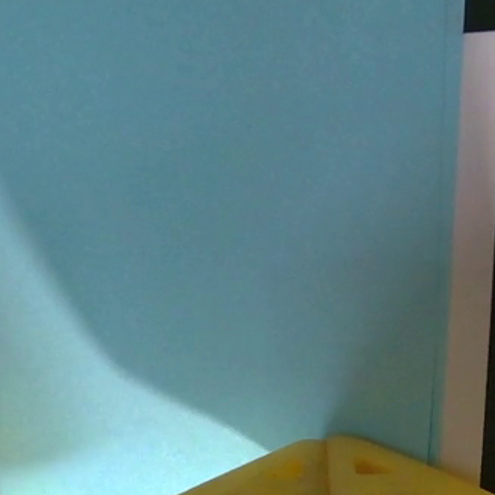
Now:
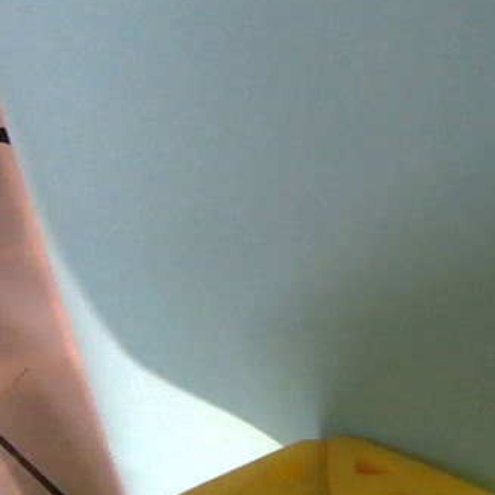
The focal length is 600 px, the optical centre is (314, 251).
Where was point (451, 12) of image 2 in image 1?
out of view
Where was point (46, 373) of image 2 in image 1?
out of view
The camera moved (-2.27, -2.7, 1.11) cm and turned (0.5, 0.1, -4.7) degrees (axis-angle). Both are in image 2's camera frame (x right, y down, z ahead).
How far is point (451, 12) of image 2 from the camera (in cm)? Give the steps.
Match in image 1: out of view, so can't triangulate
Depth ≈ 6.4 cm
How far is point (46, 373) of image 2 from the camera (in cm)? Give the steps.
Match in image 1: out of view, so can't triangulate
Depth ≈ 16.1 cm
